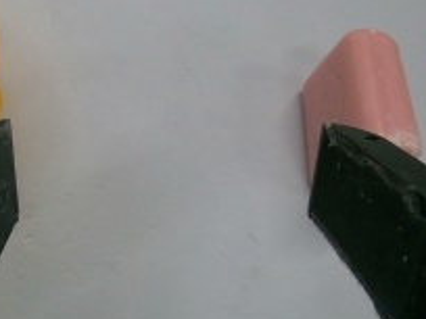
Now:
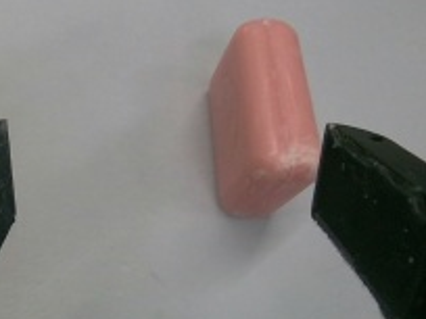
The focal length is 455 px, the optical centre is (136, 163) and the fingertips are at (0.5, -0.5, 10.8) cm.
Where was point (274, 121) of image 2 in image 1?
[380, 110]
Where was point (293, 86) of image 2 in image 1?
[395, 84]
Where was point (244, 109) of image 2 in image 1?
[350, 99]
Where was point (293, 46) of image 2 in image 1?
[394, 54]
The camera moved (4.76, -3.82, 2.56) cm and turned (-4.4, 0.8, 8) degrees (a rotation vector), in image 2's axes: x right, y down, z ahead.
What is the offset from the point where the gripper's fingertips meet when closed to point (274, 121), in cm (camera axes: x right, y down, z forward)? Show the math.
In image 1: (380, 110)
Lens distortion: small
Without the rotation = (380, 110) rotated by (4.4, -0.8, -8) degrees = (363, 41)
Parallax in x = 363 - 274 = 89 px
Pixels from centre = 363 - 136 = 227 px
Depth = (focal length · move right - pixels from centre · move ahead) / parallax = (455 · 4.76 - 227 · 2.56) / 89 = (2165.8 - 581.12) / 89 = 1584.68 / 89 = 17.8 cm
Right of the camera = (x - centre x) · depth / focal length = (274 - 136) · 17.8 / 455 = 5.4 cm
Down from the camera = (y - centre y) · depth / focal length = (121 - 163) · 17.8 / 455 = -1.6 cm
From the fingertips = (right, down, depth) - fingertips = (5.4, -1.6, 17.8) - (0.5, -0.5, 10.8) = (4.9, -1.1, 7.0) cm
Between the fingers? no
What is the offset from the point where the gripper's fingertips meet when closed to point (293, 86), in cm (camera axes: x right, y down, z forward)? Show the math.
In image 1: (395, 84)
Lens distortion: small
Without the rotation = (395, 84) rotated by (4.4, -0.8, -8) degrees = (376, 13)
Parallax in x = 376 - 293 = 83 px
Pixels from centre = 376 - 136 = 240 px
Depth = (focal length · move right - pixels from centre · move ahead) / parallax = (455 · 4.76 - 240 · 2.56) / 83 = (2165.8 - 614.4) / 83 = 1551.4 / 83 = 18.7 cm
Right of the camera = (x - centre x) · depth / focal length = (293 - 136) · 18.7 / 455 = 6.5 cm
Down from the camera = (y - centre y) · depth / focal length = (86 - 163) · 18.7 / 455 = -3.2 cm
From the fingertips = (right, down, depth) - fingertips = (6.5, -3.2, 18.7) - (0.5, -0.5, 10.8) = (6.0, -2.7, 7.9) cm
Between the fingers? no
